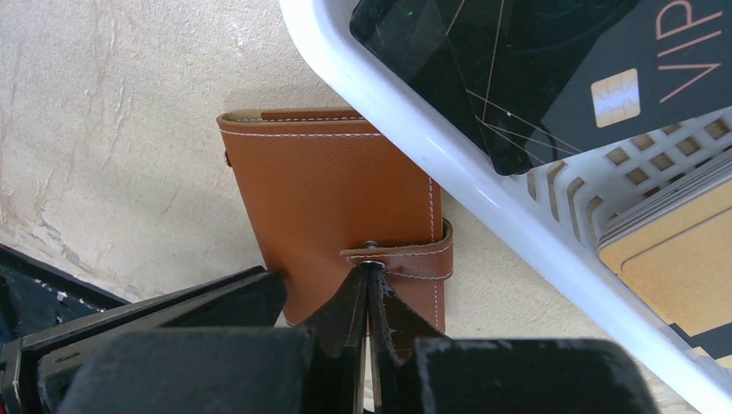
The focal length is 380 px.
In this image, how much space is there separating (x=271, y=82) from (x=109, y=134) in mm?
84

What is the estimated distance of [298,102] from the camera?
13.1 centimetres

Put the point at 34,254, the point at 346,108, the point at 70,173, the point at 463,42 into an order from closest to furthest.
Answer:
the point at 463,42
the point at 346,108
the point at 70,173
the point at 34,254

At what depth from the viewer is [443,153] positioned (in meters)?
0.085

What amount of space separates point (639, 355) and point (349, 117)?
0.356 ft

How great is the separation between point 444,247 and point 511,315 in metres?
0.059

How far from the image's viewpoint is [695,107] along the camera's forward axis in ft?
0.251

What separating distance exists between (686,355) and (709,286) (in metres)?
0.022

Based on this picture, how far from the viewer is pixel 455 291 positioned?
6.45 inches

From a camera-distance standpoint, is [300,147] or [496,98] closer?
[496,98]

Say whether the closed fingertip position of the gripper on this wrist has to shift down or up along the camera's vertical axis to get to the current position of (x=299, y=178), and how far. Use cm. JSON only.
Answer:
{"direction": "up", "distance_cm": 3.8}

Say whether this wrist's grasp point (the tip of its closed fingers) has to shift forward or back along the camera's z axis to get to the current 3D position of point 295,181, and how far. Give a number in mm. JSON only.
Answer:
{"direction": "back", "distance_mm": 20}

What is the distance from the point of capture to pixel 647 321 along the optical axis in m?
0.102

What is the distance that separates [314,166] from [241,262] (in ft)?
0.288

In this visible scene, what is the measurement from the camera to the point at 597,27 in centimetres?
7.0

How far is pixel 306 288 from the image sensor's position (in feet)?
0.522

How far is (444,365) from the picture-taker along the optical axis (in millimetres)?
32

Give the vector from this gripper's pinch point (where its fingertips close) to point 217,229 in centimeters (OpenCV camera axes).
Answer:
(-7.2, -1.8, 2.9)

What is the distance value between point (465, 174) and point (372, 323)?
0.041 m

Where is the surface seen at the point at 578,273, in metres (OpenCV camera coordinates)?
(0.053, 0.016, 0.095)

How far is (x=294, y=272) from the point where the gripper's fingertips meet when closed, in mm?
31

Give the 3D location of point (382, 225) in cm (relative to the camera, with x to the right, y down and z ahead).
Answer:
(0.3, 0.5, 13.2)

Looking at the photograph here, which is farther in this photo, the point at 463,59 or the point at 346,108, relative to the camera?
the point at 346,108

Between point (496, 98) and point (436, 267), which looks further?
point (436, 267)

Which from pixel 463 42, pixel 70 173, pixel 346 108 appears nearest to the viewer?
pixel 463 42

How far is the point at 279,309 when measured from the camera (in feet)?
0.502

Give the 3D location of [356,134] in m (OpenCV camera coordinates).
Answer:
(-0.005, -0.024, 0.114)
